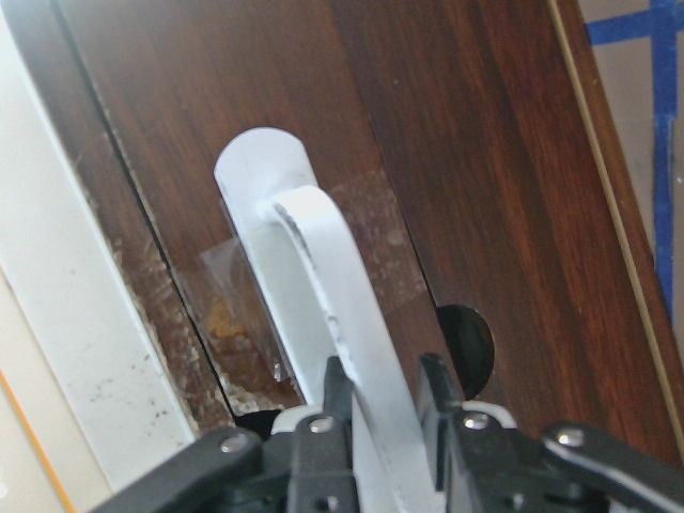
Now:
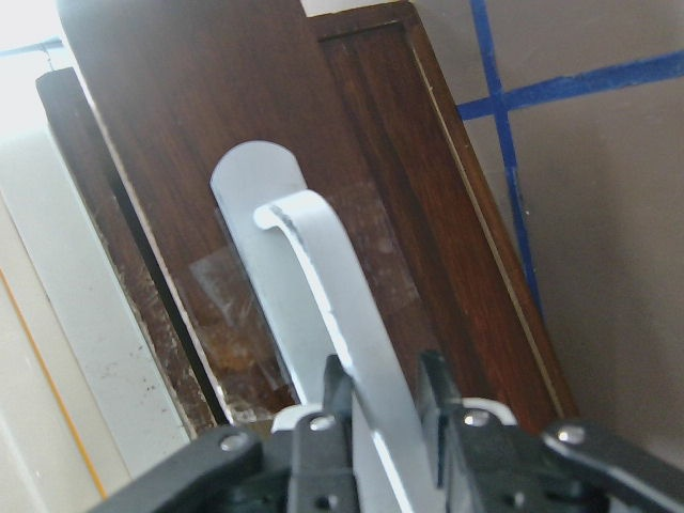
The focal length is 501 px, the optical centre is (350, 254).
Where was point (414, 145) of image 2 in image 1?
[527, 77]
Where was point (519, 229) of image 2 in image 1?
[660, 201]
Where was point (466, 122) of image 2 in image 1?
[598, 47]
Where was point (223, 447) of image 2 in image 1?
on the gripper
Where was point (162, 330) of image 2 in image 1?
[178, 336]
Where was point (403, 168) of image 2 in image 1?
[512, 109]
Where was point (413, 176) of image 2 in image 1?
[524, 122]
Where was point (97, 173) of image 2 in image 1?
[80, 98]
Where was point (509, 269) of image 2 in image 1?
[636, 254]
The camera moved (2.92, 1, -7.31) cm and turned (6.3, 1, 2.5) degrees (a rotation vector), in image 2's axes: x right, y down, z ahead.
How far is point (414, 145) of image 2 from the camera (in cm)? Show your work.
Same point in image 1: (527, 77)
Lens distortion: small
With the camera's turn undone = (527, 77) rotated by (-6.3, -1, -2.5) degrees = (505, 131)
Parallax in x = 505 - 414 = 91 px
Pixels from centre = 505 - 350 = 155 px
Depth = (focal length × move right - pixels from centre × move ahead) / parallax = (501 × 2.92 - 155 × (-7.31)) / 91 = (1462.92 - (-1133.05)) / 91 = 2595.97 / 91 = 28.5 cm
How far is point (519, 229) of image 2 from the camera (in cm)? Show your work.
Same point in image 1: (660, 201)
Lens distortion: small
With the camera's turn undone = (660, 201) rotated by (-6.3, -1, -2.5) degrees = (645, 244)
Parallax in x = 645 - 519 = 126 px
Pixels from centre = 645 - 350 = 295 px
Depth = (focal length × move right - pixels from centre × move ahead) / parallax = (501 × 2.92 - 295 × (-7.31)) / 126 = (1462.92 - (-2156.45)) / 126 = 3619.37 / 126 = 28.7 cm
